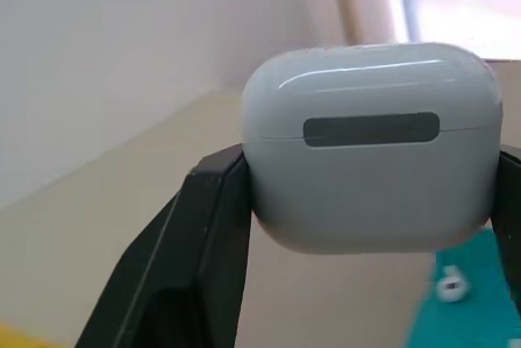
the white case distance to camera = 0.086 m.
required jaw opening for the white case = 0.049 m.
